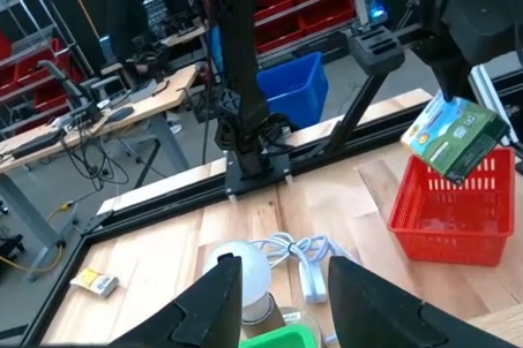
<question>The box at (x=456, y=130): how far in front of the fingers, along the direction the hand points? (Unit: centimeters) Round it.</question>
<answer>29</answer>
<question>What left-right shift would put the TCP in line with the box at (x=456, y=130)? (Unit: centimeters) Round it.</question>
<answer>right: 20</answer>
